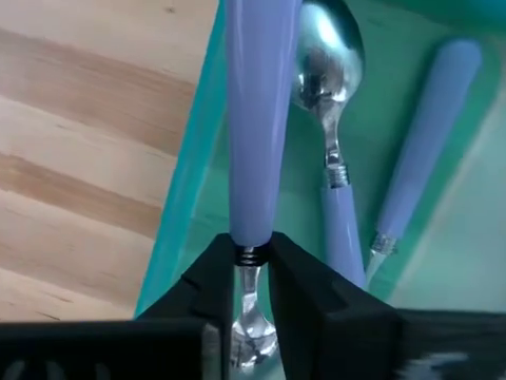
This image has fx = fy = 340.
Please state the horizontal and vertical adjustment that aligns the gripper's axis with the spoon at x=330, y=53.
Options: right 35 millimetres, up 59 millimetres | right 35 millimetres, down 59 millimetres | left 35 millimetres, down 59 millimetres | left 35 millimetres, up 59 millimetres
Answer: right 35 millimetres, up 59 millimetres
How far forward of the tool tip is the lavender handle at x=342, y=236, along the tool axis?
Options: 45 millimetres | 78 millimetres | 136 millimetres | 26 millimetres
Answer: 45 millimetres
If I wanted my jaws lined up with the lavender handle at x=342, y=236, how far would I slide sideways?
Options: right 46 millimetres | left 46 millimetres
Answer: right 46 millimetres
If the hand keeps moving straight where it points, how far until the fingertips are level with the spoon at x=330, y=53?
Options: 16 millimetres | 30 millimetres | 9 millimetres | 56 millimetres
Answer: 56 millimetres
